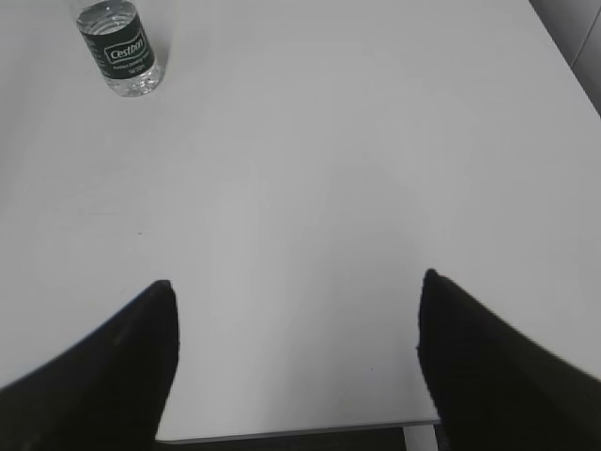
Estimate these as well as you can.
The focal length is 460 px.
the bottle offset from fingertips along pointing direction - 37.8 cm.
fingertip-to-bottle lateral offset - Left: 17.1 cm.
